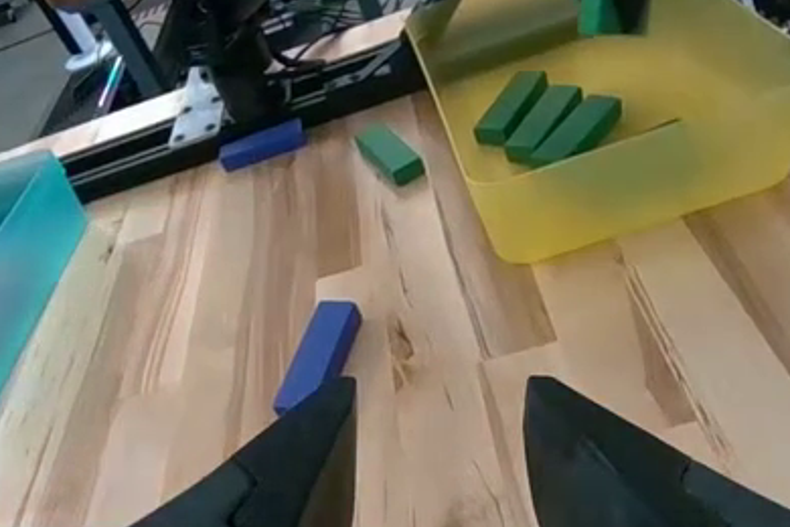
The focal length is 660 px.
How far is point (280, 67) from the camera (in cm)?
58.6
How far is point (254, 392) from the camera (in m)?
0.376
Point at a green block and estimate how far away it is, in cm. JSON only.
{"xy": [529, 84], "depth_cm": 48.8}
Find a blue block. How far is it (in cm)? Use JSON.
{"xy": [282, 138], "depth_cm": 55.5}
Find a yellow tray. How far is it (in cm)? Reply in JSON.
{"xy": [714, 80], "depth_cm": 44.1}
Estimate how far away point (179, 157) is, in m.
0.589
